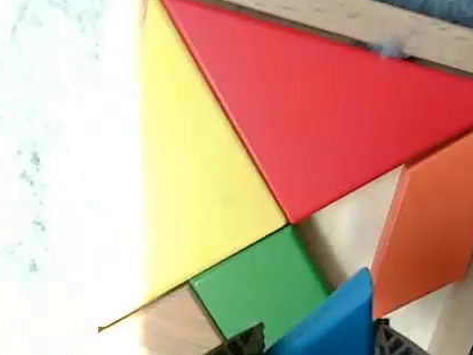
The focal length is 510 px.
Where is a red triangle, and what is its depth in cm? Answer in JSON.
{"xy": [327, 114], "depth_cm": 13.4}
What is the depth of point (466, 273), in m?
0.15
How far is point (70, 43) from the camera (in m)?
0.14
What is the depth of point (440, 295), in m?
0.16
